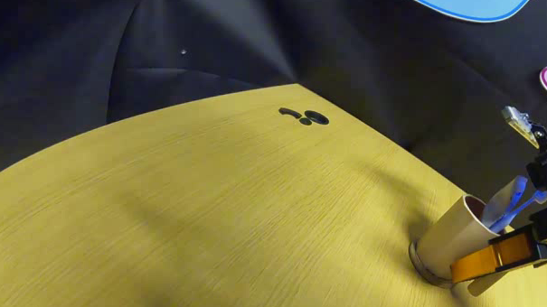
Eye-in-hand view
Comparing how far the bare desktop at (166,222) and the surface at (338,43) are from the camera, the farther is the surface at (338,43).
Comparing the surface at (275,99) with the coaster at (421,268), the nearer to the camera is the coaster at (421,268).
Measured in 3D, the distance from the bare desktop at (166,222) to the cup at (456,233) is 310 mm.
